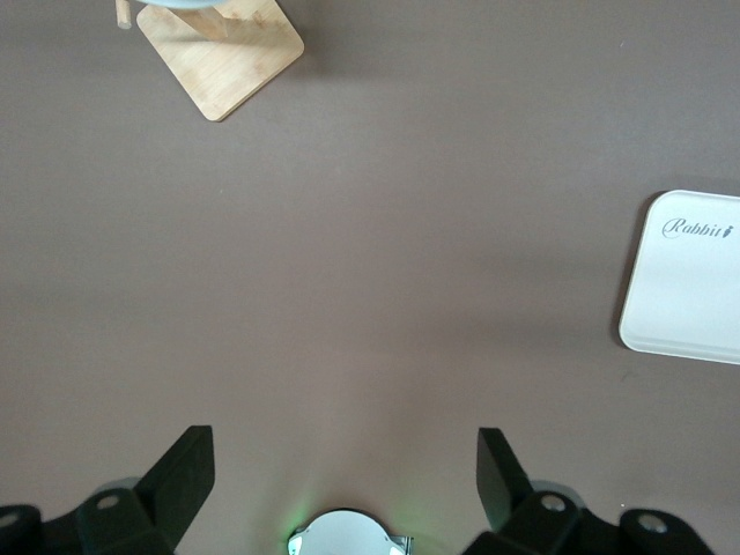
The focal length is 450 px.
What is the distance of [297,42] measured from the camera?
56.5cm

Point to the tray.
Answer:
(688, 278)

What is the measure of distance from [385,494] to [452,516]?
11.1 cm

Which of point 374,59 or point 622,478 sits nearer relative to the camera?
point 374,59

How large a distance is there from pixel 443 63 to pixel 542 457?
574 millimetres

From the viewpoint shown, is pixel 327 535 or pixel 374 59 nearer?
pixel 374 59

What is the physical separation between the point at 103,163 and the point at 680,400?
88.1 centimetres

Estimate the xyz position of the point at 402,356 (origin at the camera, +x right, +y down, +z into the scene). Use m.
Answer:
(0.042, 0.107, 0.649)

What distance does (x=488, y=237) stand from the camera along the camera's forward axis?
605 millimetres

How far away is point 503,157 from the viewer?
0.583 meters

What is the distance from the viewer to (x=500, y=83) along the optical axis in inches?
22.23

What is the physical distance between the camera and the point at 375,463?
687 millimetres

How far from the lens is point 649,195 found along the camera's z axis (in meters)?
0.581

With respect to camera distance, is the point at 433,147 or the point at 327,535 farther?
the point at 327,535

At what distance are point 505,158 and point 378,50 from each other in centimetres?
21.4

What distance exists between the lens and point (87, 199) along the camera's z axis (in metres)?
0.629

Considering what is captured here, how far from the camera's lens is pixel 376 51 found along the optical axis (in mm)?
566

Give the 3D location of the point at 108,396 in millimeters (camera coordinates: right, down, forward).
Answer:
(-414, 177, 693)
